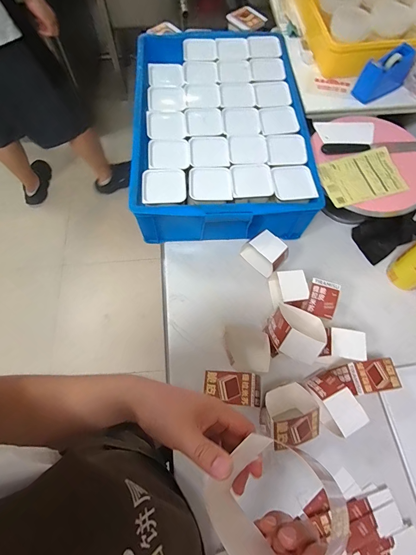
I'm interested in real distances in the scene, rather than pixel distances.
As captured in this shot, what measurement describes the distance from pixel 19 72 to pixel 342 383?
1.462 m

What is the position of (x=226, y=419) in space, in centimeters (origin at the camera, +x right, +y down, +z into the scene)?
(2.0, 15.2, 32.8)

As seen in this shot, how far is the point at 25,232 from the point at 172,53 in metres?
1.599

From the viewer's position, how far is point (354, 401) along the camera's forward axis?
22.96 inches

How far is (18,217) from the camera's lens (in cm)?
196.3

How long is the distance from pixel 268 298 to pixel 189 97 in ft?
1.849

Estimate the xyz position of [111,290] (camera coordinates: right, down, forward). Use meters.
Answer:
(-0.512, 0.068, 1.621)

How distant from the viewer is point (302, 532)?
0.853 feet

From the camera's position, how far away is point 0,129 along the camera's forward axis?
54.08 inches

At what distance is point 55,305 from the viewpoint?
1.699m

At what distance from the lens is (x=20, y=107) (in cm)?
127.5

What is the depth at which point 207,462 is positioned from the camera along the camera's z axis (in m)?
0.273

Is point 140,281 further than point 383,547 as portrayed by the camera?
Yes

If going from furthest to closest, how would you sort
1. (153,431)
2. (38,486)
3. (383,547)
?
(383,547), (153,431), (38,486)

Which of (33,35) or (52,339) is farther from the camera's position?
(52,339)

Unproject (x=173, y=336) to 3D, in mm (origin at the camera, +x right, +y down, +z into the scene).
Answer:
(-79, 134, 699)

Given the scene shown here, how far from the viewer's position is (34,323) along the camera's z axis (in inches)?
66.82

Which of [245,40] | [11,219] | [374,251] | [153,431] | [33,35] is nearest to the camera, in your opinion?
[153,431]

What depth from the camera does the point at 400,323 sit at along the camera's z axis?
73.3 cm

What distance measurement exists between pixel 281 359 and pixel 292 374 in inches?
1.52

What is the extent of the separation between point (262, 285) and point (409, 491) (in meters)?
0.500

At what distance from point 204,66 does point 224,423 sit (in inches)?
35.82

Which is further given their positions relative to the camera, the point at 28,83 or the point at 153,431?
the point at 28,83
